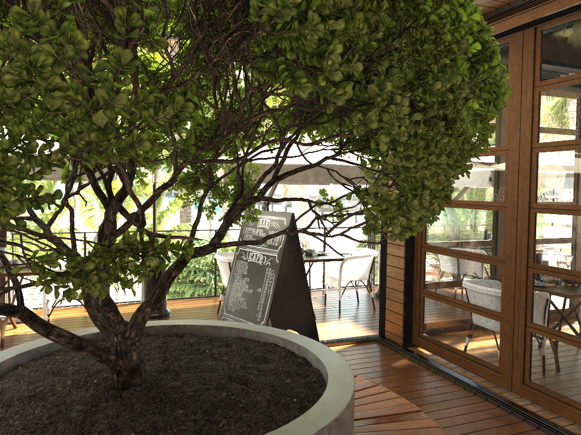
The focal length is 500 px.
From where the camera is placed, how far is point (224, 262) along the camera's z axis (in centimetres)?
595

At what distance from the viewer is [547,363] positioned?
12.0 feet

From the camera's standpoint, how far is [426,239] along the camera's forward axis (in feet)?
16.3

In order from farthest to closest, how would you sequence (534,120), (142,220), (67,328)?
(67,328) > (534,120) > (142,220)

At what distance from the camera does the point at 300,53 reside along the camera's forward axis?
865 millimetres

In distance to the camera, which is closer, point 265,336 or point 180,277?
point 265,336

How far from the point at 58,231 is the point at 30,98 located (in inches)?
404

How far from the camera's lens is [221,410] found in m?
1.79

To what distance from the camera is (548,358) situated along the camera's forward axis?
12.0 ft

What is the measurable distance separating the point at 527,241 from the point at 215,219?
58.7 meters

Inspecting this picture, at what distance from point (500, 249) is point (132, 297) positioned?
1429 centimetres

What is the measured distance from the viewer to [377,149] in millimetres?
1083

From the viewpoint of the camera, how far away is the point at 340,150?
211 cm

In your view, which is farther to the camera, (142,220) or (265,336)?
(265,336)

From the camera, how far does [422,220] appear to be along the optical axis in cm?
135

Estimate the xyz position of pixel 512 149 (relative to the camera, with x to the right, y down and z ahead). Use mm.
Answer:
(1734, -454, 3926)

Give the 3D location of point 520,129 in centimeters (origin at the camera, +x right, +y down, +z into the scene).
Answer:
(177, -60, 387)

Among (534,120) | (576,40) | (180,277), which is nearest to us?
(576,40)

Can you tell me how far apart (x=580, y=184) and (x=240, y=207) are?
2.58 m

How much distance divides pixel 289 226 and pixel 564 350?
104 inches

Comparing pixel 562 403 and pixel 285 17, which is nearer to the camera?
pixel 285 17

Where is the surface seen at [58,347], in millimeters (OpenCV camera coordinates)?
(-1139, 685, 2466)

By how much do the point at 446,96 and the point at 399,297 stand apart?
433 centimetres
